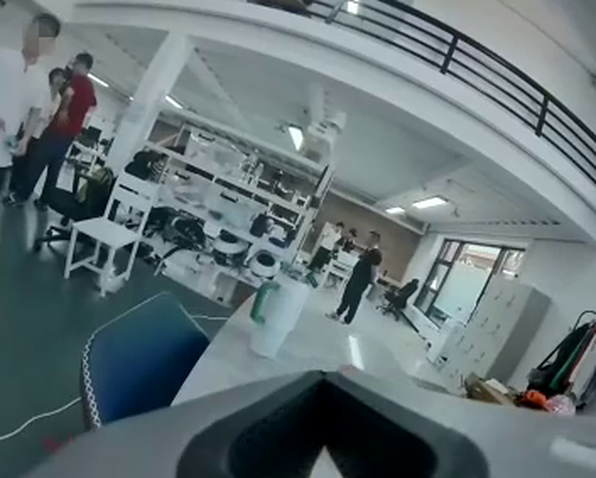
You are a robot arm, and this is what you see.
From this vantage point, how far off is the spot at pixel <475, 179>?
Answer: ~3.03m
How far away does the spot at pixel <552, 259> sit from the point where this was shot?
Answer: ~2.65m
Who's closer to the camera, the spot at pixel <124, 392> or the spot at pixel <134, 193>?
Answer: the spot at pixel <124, 392>
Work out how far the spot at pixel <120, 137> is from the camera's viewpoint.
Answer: ~2.32m
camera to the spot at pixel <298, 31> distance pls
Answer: ~1.97m
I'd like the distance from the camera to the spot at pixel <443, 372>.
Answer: ~3.33m
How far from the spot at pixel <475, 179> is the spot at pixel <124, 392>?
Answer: ~3.97m
